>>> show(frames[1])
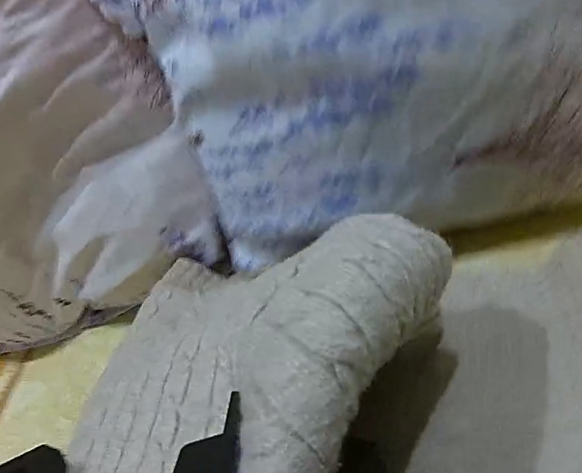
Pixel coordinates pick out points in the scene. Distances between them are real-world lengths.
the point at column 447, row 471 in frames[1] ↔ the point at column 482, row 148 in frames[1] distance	12.6 cm
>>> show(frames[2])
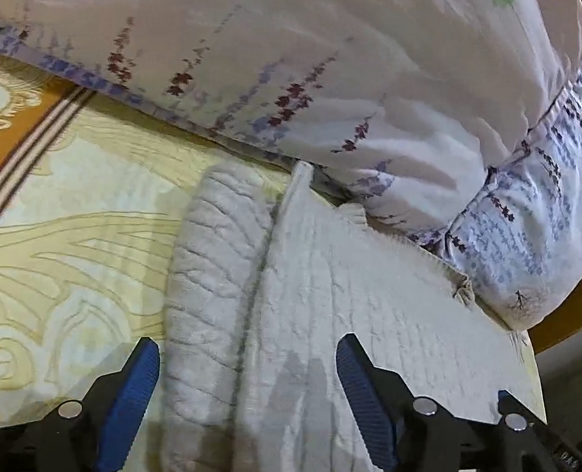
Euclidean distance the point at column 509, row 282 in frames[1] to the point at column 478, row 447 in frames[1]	7.7 cm
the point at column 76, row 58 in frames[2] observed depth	14.0 cm
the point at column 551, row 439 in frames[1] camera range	11.7 cm
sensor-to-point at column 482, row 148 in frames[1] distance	17.1 cm
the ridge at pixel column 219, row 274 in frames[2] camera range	12.8 cm
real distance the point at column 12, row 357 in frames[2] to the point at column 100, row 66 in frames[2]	15.3 cm
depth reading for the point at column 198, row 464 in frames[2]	8.6 cm
